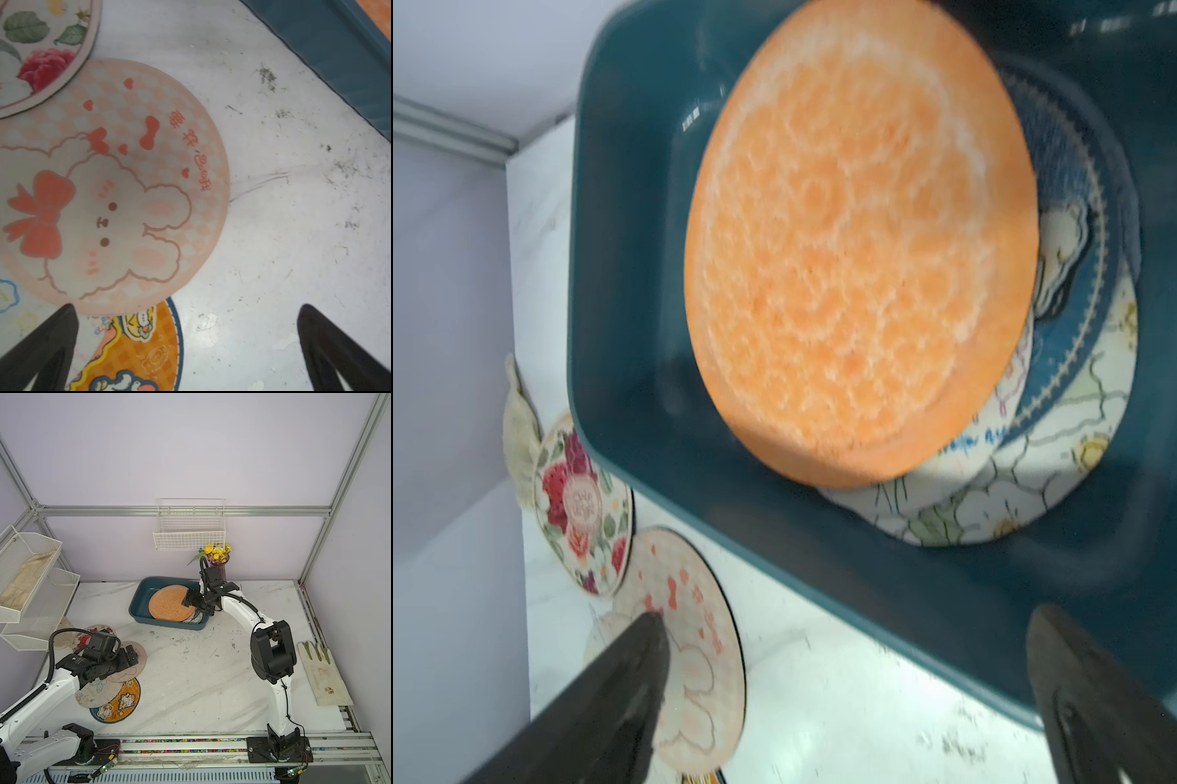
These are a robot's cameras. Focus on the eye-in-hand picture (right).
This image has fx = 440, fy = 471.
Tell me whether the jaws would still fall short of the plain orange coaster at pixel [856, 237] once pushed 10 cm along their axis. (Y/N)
Y

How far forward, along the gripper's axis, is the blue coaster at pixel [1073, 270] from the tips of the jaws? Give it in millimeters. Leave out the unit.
112

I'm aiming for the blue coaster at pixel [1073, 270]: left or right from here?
right

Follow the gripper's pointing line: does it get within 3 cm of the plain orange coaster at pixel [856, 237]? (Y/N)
N

